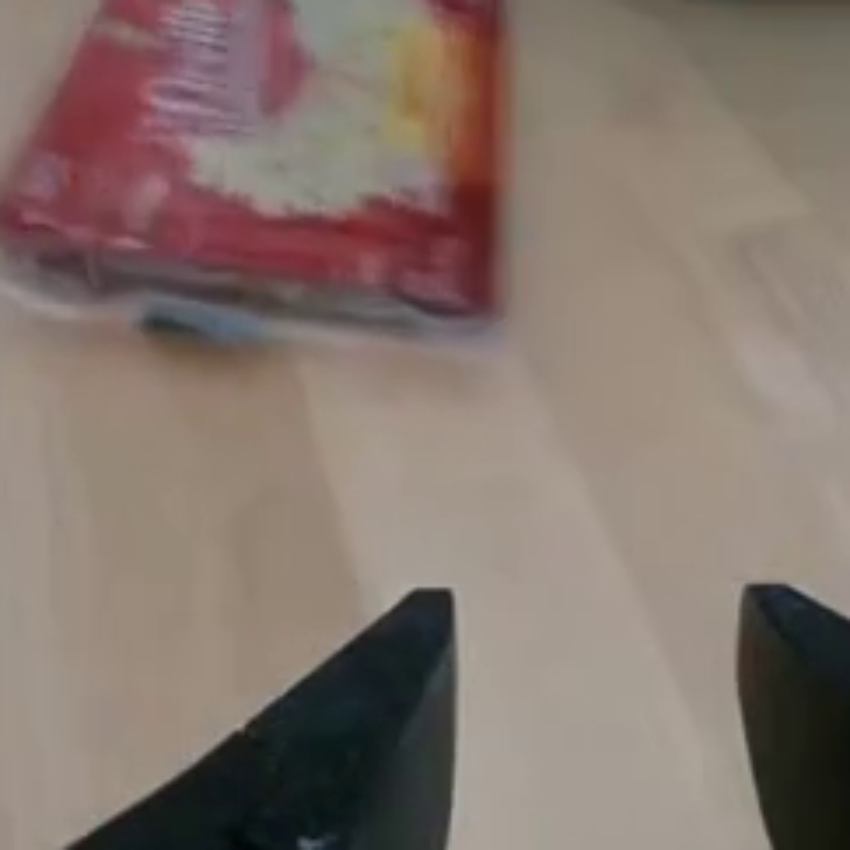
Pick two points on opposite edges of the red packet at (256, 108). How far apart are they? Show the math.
Actual span ≈ 10.1 cm
Edge pixels: (58, 91), (494, 129)
Span in pixels = √((494 − 58)² + (129 − 91)²) = 438 px
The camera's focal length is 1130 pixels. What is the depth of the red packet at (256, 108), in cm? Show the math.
Distance = focal length × actual span / span in pixels = 1130 × 10.1 / 438 = 26.1 cm
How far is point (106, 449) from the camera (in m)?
0.203
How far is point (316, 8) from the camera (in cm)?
29.8
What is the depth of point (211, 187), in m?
0.240
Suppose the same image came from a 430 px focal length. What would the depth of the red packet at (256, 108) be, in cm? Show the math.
Distance = focal length × actual span / span in pixels = 430 × 10.1 / 438 = 9.9 cm
